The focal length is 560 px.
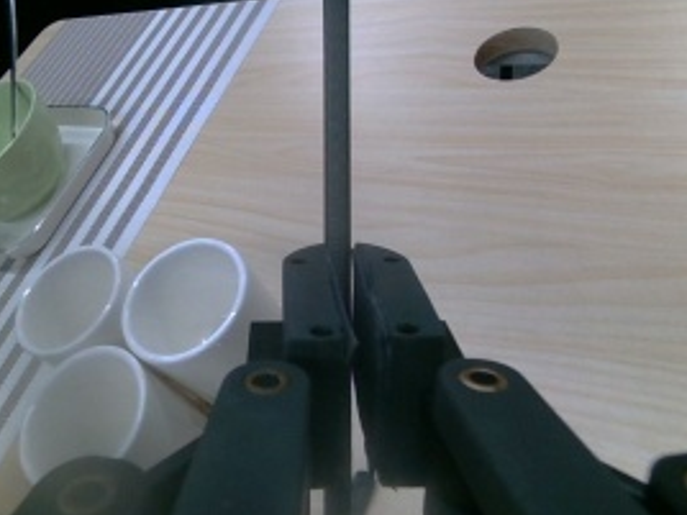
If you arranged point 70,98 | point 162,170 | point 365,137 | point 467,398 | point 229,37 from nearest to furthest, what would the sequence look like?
point 467,398 → point 365,137 → point 162,170 → point 229,37 → point 70,98

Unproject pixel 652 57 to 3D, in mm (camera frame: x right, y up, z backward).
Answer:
(172, 112, -327)

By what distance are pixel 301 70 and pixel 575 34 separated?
18.6 cm

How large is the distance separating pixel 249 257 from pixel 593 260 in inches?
7.25

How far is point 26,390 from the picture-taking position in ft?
1.083

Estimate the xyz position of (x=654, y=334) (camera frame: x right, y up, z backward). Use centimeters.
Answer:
(13.0, -3.2, -24.5)

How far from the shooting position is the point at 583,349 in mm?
250

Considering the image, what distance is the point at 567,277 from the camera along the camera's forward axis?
270 mm

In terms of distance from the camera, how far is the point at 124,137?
17.57 inches

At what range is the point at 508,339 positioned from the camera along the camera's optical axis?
262 millimetres

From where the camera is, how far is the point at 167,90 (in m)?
0.464

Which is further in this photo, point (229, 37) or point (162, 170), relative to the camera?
point (229, 37)

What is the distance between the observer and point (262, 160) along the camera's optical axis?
1.242 ft

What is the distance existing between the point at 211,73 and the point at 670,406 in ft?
1.287

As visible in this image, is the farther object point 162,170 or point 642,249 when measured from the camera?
point 162,170

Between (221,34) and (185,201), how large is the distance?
0.192m

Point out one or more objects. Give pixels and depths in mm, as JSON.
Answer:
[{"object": "small white tray", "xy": [75, 165], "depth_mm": 438}, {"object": "long thin black rod", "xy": [337, 106], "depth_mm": 109}]

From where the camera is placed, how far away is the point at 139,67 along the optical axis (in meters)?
0.501
